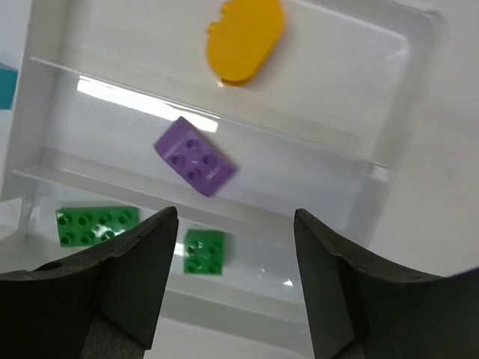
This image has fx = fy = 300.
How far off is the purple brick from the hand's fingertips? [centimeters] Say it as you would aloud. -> eight centimetres
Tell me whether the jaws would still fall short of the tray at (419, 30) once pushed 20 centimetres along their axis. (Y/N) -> N
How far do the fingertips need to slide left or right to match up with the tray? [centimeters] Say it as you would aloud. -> right fourteen centimetres
